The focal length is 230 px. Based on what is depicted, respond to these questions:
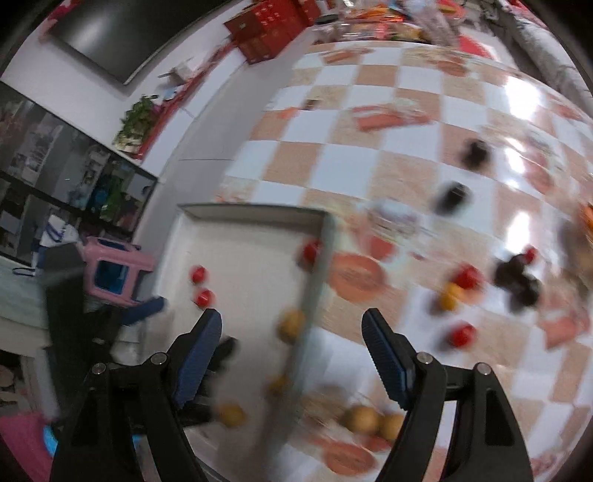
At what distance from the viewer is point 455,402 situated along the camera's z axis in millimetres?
118

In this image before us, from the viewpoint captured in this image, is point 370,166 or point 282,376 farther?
point 370,166

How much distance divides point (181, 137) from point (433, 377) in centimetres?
185.8

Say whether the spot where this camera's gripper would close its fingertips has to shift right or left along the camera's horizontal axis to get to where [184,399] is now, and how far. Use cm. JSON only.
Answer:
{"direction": "left", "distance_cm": 3.9}

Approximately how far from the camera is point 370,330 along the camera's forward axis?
4.02 inches

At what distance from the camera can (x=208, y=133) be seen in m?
1.392

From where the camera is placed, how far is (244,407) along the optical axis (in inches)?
7.36

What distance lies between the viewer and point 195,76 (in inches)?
49.73

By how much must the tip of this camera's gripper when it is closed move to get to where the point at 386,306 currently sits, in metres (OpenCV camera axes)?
(0.076, 0.006, 0.041)

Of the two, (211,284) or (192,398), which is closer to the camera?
(192,398)

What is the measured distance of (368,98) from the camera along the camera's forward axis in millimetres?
235

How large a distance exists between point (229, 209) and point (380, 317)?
0.189 metres

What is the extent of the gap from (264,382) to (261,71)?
2.056m

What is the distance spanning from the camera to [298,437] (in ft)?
0.533

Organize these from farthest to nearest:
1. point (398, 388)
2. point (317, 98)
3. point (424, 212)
point (317, 98) > point (424, 212) > point (398, 388)

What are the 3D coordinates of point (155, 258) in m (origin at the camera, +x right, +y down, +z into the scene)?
(-0.844, 0.030, 1.242)

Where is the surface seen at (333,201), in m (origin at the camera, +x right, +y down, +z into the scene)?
(0.041, -0.051, 0.216)

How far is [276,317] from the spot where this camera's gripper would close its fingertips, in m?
0.078

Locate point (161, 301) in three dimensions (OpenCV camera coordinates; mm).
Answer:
(-136, 50, 209)

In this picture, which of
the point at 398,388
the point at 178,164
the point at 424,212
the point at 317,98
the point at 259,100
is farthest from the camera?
the point at 178,164

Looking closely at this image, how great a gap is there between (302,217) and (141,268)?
132.9 centimetres

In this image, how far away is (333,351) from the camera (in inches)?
6.98

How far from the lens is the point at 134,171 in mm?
1242

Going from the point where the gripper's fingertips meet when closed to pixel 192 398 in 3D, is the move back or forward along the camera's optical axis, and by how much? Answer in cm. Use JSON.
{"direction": "back", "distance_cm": 6.1}

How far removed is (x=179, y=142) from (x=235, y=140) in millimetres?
562

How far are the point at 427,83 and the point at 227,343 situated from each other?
38.3 cm

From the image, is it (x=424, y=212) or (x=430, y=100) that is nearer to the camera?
(x=424, y=212)
